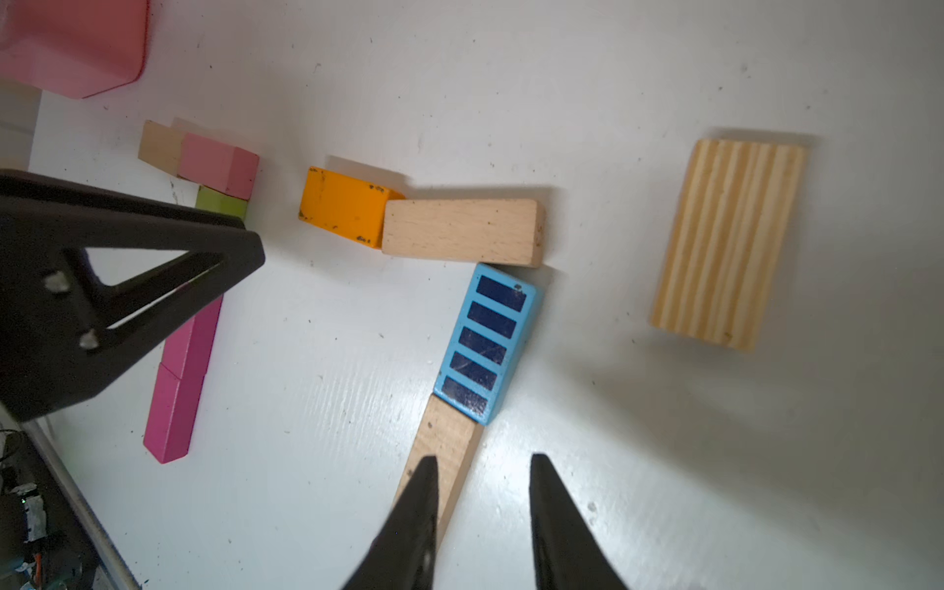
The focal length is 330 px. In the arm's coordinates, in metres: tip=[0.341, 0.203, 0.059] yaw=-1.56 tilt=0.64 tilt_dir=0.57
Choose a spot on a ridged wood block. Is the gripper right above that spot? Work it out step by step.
Ridged wood block: pixel (727, 245)
Where the gripper would land: (525, 421)
Gap right in the image ~ 0.072 m
Gap up in the image ~ 0.066 m
Image right, in the arm's axes = (cos(yaw), sin(yaw)) = (cos(-1.56), sin(-1.56)) = (0.011, -1.000)
Image up, in the arm's axes = (-sin(yaw), cos(yaw)) = (1.000, 0.011)
Move = gap right * image right + gap up * image up = 0.072 * (0.011, -1.000) + 0.066 * (1.000, 0.011) = (0.067, -0.071) m
Goal = tip + move = (0.341, 0.203) + (0.067, -0.071) = (0.408, 0.132) m
Distance to move = sqrt(0.067**2 + (-0.071)**2) = 0.098 m
Lined up (within 0.02 m)? 0.098 >= 0.02, so no
